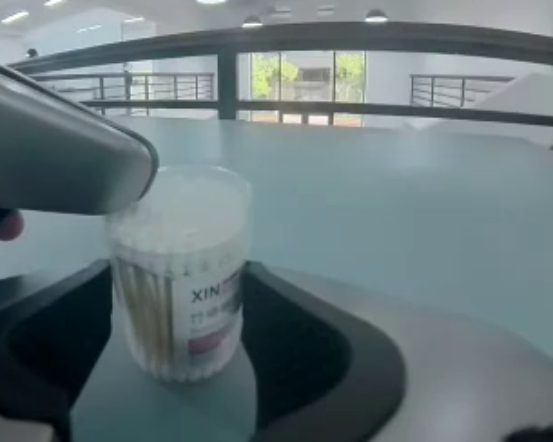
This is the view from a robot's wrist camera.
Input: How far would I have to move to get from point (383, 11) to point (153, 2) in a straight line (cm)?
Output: roughly 502 centimetres
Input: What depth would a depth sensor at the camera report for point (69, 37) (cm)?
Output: The depth is 342 centimetres.
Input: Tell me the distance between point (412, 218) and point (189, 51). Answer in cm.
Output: My estimate is 78 centimetres.
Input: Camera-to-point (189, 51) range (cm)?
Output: Around 72 centimetres.
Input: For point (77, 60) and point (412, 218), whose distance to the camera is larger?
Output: It's point (77, 60).
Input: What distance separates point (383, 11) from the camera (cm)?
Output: Somewhere near 502 centimetres.
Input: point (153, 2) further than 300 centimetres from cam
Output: Yes
